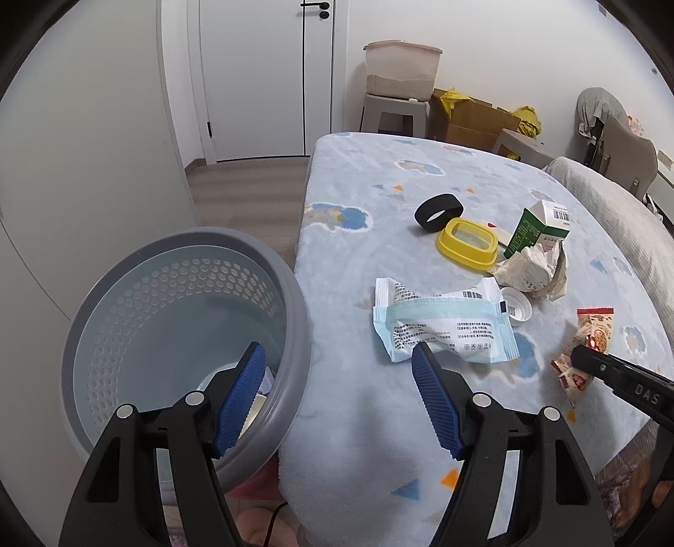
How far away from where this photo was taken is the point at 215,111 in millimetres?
1190

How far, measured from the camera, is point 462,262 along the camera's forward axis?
241mm

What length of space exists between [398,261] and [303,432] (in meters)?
0.172

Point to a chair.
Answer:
[624, 147]

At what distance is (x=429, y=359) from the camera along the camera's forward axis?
0.320 feet

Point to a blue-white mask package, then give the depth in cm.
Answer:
(442, 328), 16.1 cm

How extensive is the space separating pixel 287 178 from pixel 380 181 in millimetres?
1099

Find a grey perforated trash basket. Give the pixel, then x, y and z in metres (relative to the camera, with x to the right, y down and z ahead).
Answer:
[127,303], at (-0.254, 0.019, 0.236)

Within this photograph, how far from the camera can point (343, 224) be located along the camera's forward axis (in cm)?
28.0

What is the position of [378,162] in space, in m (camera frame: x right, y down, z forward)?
(0.069, -0.214, 0.405)

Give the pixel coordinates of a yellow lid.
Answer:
[468, 244]

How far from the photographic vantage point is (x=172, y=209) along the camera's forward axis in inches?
23.18

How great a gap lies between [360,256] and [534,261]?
16.5 cm

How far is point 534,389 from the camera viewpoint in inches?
6.17

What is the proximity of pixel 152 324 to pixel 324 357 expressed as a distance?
0.254 m

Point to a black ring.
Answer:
[438,211]

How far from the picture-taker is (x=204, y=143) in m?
1.354

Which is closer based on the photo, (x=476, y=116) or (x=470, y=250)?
(x=470, y=250)

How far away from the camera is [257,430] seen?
125 millimetres

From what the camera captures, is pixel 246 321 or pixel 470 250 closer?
pixel 470 250

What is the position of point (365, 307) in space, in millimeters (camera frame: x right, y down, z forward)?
(21, 16, 208)

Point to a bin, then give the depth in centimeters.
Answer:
(400, 80), 85.5 centimeters
